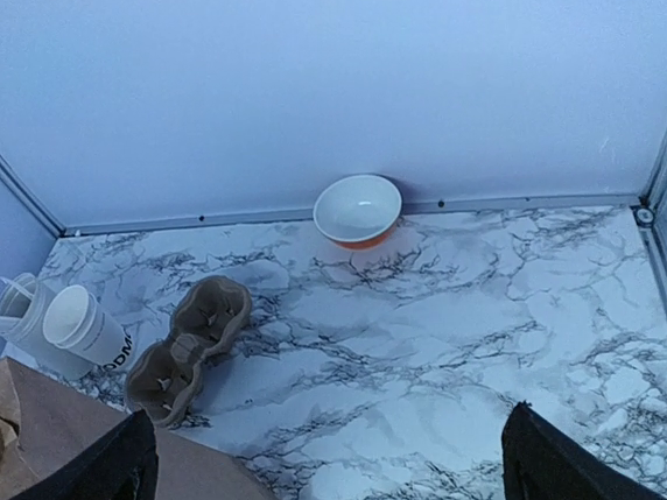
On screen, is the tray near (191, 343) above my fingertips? yes
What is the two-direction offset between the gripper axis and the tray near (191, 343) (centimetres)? left: 16.5 cm and down: 23.6 cm
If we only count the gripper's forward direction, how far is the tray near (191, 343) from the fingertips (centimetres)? 30.0 cm
